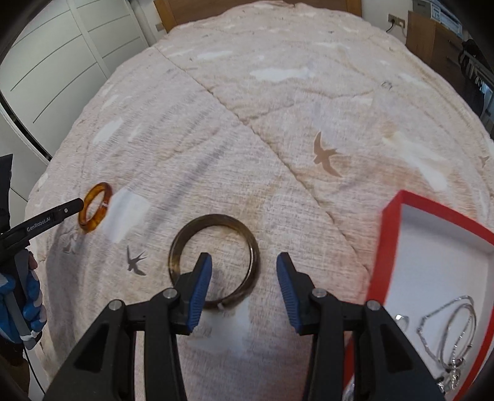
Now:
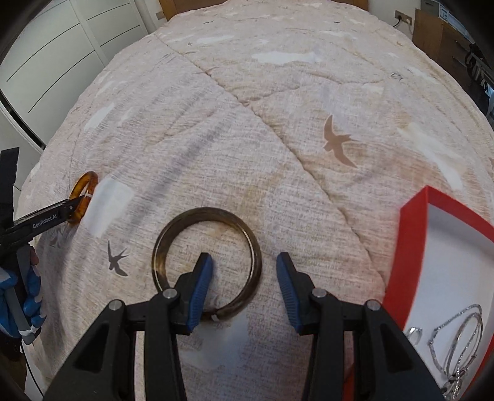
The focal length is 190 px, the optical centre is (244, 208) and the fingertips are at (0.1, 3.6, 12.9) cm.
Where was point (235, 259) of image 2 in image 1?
[238, 256]
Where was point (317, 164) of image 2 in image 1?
[307, 176]
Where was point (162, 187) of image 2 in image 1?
[176, 198]
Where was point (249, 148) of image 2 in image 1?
[249, 164]
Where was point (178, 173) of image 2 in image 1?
[189, 186]
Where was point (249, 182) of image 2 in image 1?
[250, 192]
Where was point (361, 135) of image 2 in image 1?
[346, 148]
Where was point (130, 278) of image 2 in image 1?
[148, 277]
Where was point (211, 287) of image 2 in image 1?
[218, 282]
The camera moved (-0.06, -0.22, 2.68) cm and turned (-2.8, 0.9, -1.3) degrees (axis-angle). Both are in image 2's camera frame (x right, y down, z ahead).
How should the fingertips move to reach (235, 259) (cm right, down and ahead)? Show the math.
Match in image 1: (238, 256)
Lens distortion: small
With the camera's turn undone = (238, 256) rotated by (2.8, -0.9, 1.3) degrees = (234, 246)
Shift in y = 246 − 259 = -13 px
Pixels from centre = 246 − 208 = 38 px
Depth = (focal length × move down − pixels from centre × move ahead) / shift = (190 × (-0.22) − 38 × 2.68) / (-13) = (-41.8 − 101.84) / (-13) = -143.64 / (-13) = 11.0 cm
Right of the camera = (x − centre x) × depth / focal length = (235 − 244) × 11.0 / 190 = -0.5 cm
Down from the camera = (y − centre y) × depth / focal length = (259 − 208) × 11.0 / 190 = 3.0 cm
Offset = (right, down, depth) − fingertips = (-0.5, 3.0, 11.0) − (0.1, 3.6, 12.9) = (-0.6, -0.6, -1.9) cm
Between the fingers? maybe
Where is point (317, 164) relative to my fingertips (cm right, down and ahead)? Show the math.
Match in image 1: (307, 176)
Lens distortion: too large to triangulate
Depth by eye ≈ 13.4 cm
Right of the camera ≈ 5.5 cm
Down from the camera ≈ -3.3 cm
Offset = (right, down, depth) − fingertips = (5.5, -3.3, 13.4) − (0.1, 3.6, 12.9) = (5.4, -6.9, 0.5) cm
Between the fingers? no
